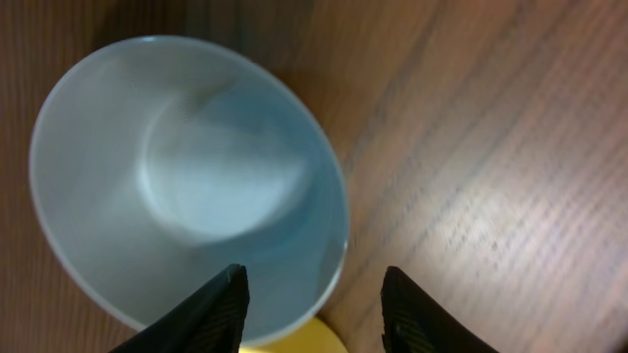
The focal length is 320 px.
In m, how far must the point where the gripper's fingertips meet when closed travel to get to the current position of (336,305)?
0.086

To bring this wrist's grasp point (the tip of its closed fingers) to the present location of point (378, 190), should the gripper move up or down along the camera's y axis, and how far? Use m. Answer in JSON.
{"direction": "up", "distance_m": 0.028}

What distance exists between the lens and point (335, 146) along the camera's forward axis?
14.4 cm

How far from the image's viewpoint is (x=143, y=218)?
0.539ft

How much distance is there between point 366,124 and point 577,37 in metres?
0.084

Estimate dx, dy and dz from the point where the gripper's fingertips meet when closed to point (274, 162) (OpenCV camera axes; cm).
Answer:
(-1.7, -4.1, 5.5)

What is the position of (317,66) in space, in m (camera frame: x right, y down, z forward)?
(0.003, -0.046, 0.134)

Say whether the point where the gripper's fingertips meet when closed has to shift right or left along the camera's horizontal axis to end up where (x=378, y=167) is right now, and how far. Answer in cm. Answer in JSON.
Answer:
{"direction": "right", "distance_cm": 3.1}

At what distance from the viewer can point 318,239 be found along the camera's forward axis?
0.143m

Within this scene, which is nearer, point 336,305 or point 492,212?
point 492,212

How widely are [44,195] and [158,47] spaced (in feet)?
0.235

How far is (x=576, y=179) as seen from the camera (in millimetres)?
134

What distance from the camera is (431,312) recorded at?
2.65 inches

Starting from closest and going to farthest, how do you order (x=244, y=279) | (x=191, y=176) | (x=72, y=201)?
(x=244, y=279)
(x=72, y=201)
(x=191, y=176)

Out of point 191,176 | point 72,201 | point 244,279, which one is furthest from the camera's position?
point 191,176

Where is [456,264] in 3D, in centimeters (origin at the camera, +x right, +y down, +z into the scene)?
(7.1, 4.3, 15.4)

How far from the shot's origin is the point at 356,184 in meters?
0.148

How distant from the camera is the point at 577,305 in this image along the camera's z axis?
0.498 ft

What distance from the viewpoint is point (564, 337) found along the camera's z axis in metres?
0.158

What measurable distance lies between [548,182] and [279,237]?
0.124m

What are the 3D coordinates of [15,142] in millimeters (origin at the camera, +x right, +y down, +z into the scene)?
(-157, -17, 167)

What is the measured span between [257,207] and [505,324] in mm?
139

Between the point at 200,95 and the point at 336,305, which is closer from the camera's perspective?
the point at 200,95

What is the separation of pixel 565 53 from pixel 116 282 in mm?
206

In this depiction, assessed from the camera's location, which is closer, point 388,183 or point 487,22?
point 487,22

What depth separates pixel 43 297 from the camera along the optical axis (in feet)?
0.661
